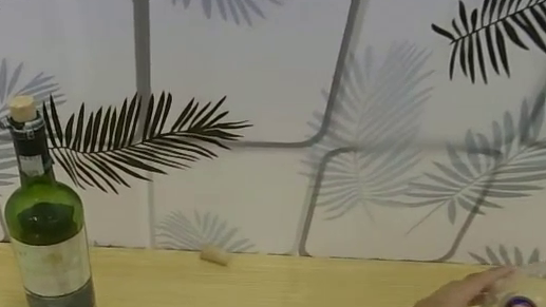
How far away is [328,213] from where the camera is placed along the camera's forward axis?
685mm

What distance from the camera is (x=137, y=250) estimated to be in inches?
27.19

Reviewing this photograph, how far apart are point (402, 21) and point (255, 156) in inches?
7.99

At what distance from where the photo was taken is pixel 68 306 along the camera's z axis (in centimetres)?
52.1

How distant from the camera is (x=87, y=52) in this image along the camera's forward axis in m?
0.527

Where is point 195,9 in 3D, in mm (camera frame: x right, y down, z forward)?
(-72, -145, 515)

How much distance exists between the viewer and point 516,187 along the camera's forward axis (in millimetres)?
689

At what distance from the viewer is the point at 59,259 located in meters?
0.475

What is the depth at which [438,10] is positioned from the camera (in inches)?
21.34

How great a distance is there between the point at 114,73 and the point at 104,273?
0.923 ft

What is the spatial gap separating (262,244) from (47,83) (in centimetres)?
34.8

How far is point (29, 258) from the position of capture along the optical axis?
46.5 centimetres

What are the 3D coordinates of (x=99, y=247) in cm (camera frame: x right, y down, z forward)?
(-22.9, 13.7, 69.3)

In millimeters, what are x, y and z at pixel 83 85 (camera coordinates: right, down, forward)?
(-194, -80, 550)

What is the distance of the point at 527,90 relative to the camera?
61.1 centimetres
